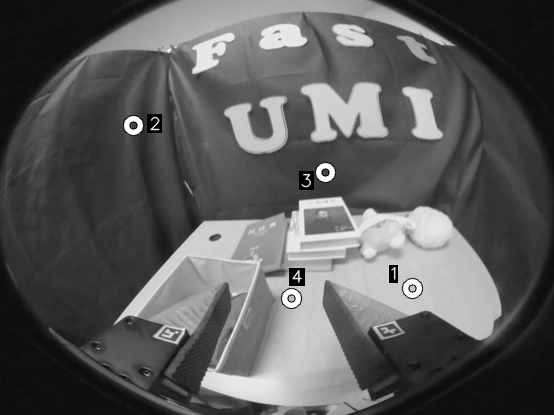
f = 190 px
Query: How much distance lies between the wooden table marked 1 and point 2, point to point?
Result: 1271 mm
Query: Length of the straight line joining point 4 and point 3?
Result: 701 mm
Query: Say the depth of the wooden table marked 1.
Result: 367 mm
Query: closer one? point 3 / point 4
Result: point 4
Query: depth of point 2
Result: 608 mm
